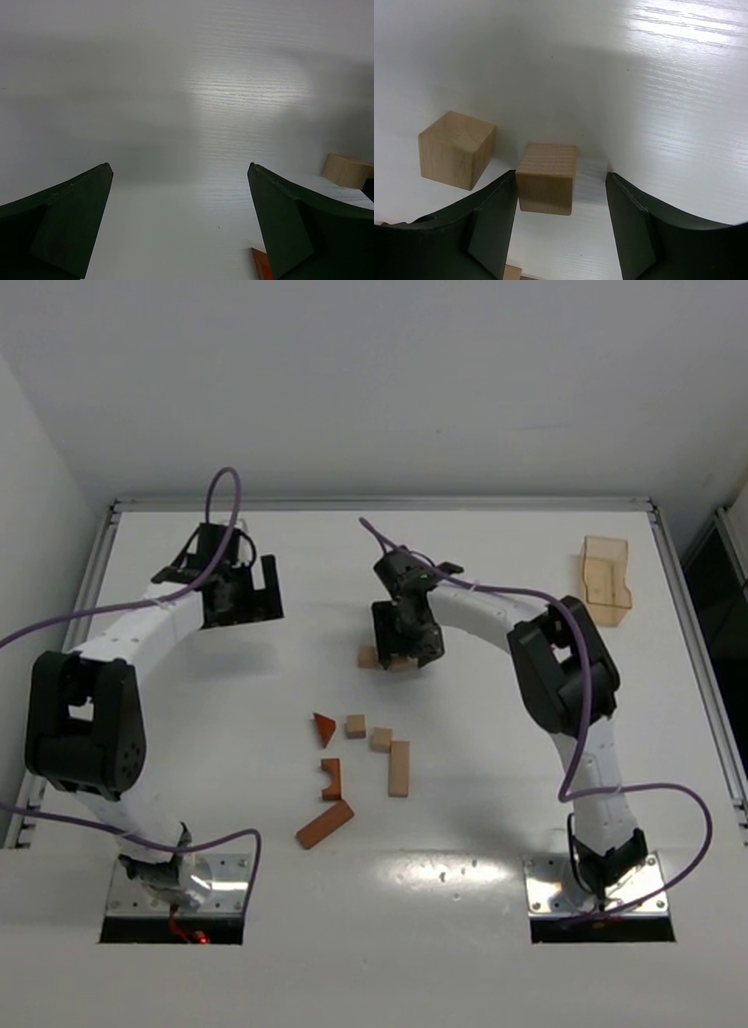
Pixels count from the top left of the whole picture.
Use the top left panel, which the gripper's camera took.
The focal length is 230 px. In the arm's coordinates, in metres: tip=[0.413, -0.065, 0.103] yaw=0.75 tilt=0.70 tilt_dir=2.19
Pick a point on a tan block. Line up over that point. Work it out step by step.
Tan block: pixel (347, 171)
Going straight down, the gripper lands at: (171, 142)
Error right in the image ≈ 0.184 m
Error up in the image ≈ -0.032 m
Image right, in the arm's axes = (cos(yaw), sin(yaw)) = (cos(0.75), sin(0.75)) = (0.732, 0.682)
Image up, in the arm's axes = (-sin(yaw), cos(yaw)) = (-0.682, 0.732)
Move = error right × image right + error up × image up = 0.184 × (0.732, 0.682) + (-0.032) × (-0.682, 0.732) = (0.157, 0.102) m
Target = tip + move = (0.413, -0.065) + (0.157, 0.102) = (0.570, 0.037) m
Distance to move = √(0.157² + 0.102²) = 0.187 m
Lined up already (within 0.02 m)? 0.187 ≥ 0.02, so no
